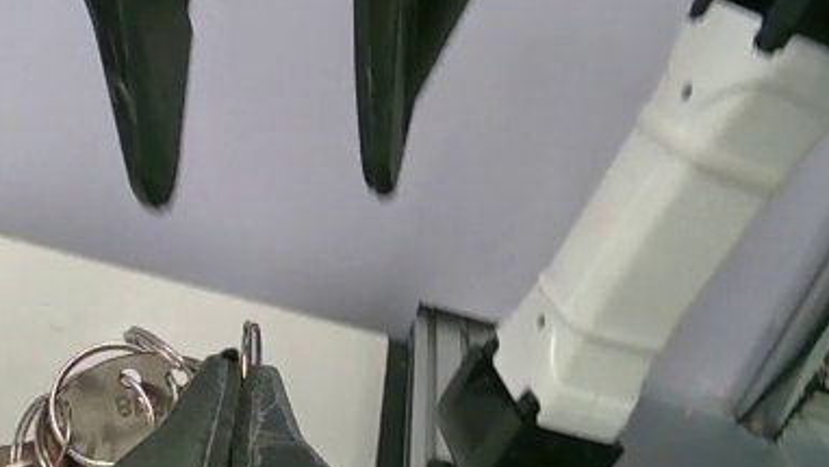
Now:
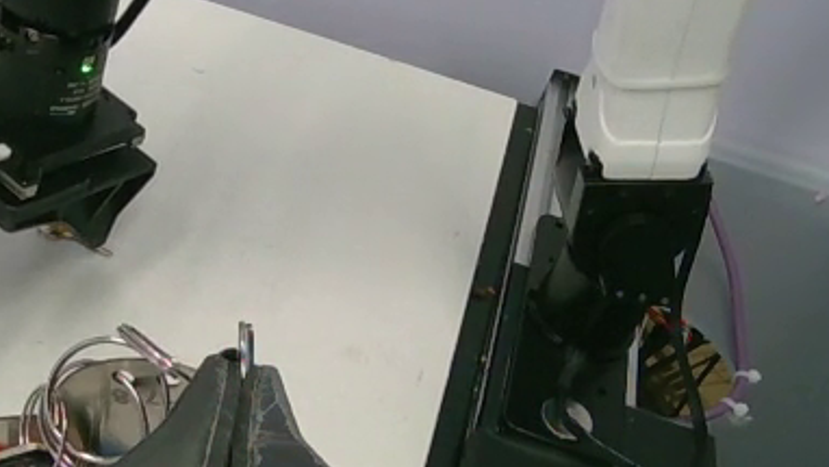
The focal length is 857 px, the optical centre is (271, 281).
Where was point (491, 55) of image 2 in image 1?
[358, 290]
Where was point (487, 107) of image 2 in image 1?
[360, 344]
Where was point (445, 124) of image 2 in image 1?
[321, 365]
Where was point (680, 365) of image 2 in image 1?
out of view
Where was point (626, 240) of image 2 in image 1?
out of view
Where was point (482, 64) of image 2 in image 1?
[350, 299]
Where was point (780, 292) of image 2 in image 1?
out of view
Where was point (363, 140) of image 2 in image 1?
hidden
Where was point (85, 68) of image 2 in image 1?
moved
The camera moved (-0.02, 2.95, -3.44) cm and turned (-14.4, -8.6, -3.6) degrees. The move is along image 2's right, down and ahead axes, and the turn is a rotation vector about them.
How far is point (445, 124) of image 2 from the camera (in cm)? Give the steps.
Same point in image 1: (321, 365)
Lens distortion: small
Without the rotation = (321, 365) rotated by (14.4, 8.6, 3.6) degrees = (455, 155)
Shift in y = 155 − 124 = 31 px
Pixels from centre = 155 − 281 = -126 px
Depth = (focal length × move down − pixels from centre × move ahead) ÷ shift = (857 × 2.95 − (-126) × (-3.44)) ÷ 31 = (2528.15 − 433.44) ÷ 31 = 2094.71 ÷ 31 = 67.6 cm
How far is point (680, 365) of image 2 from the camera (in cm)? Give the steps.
Same point in image 1: out of view, so can't triangulate
Depth by eye ≈ 51.5 cm
